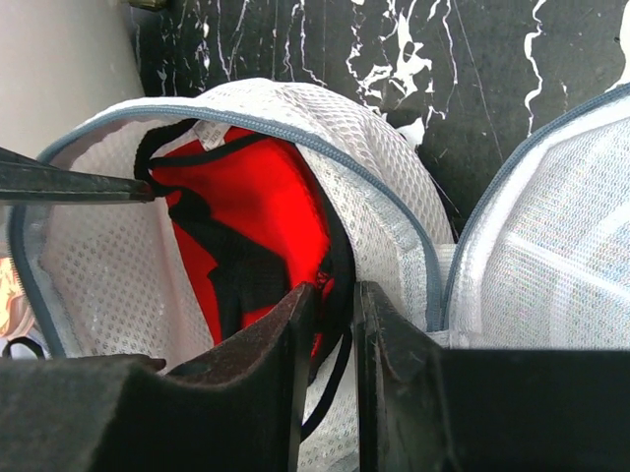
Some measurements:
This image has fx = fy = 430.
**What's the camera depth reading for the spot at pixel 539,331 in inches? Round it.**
About 7 in.

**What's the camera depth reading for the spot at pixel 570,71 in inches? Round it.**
About 6 in.

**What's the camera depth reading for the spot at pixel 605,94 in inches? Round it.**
About 6 in.

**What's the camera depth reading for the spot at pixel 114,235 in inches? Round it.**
About 7 in.

